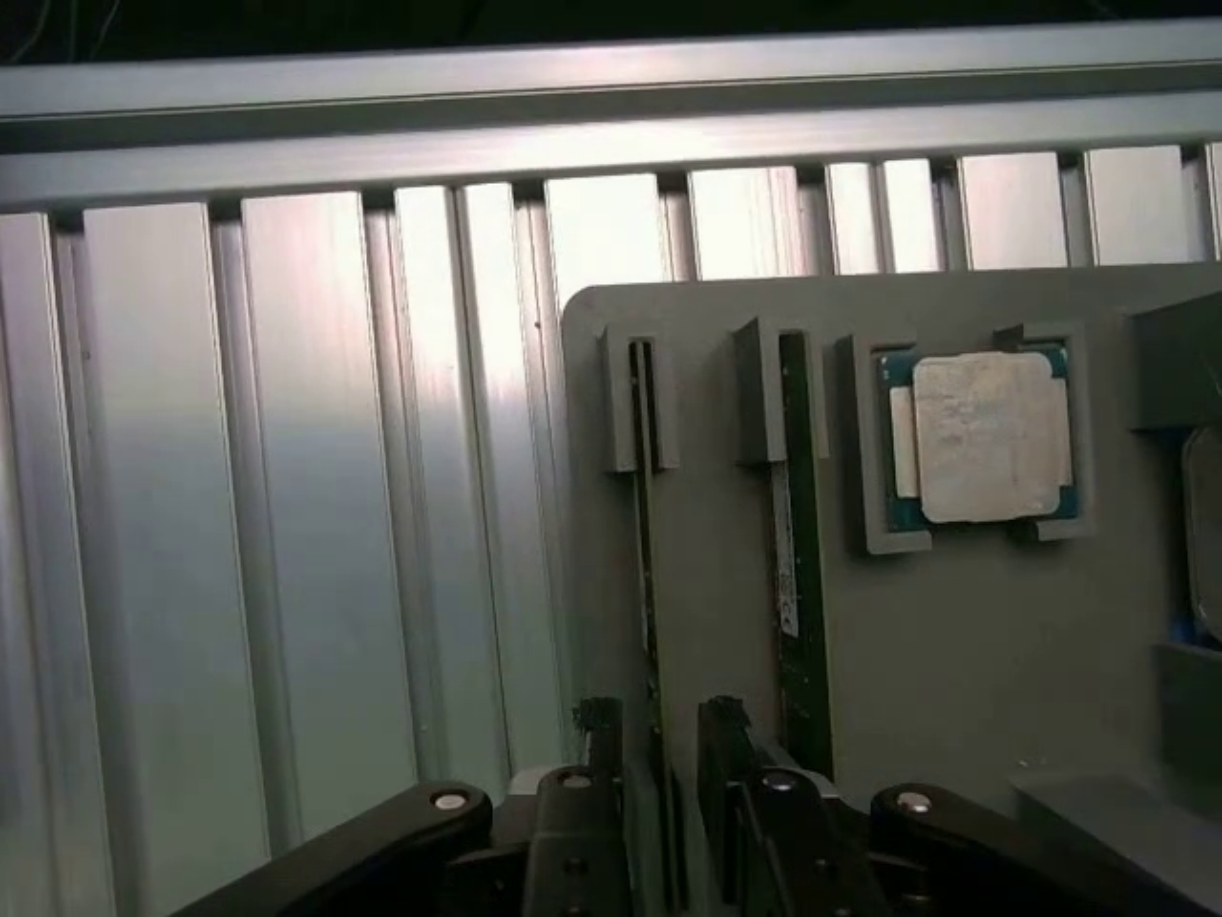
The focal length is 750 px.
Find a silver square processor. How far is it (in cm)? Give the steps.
Pixel: (990, 411)
Edge pixels: (987, 352), (995, 520)
Span in the image = √((995 − 987)² + (520 − 352)²) = 168 px
Actual span ≈ 4.3 cm
Distance = focal length × actual span / span in the image = 750 × 4.3 / 168 = 19.2 cm
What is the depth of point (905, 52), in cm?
21.5
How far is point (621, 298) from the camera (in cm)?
20.0
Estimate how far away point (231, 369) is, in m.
0.20
